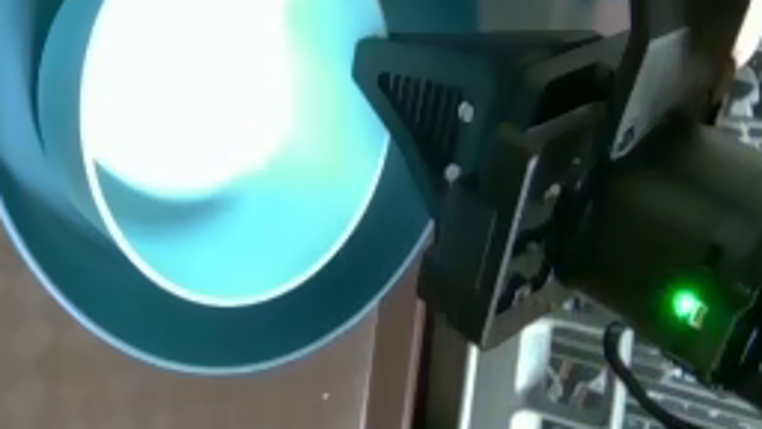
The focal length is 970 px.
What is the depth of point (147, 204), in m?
0.315
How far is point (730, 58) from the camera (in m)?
0.249
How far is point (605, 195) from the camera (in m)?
0.245
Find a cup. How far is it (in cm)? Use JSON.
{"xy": [203, 117], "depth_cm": 32.3}
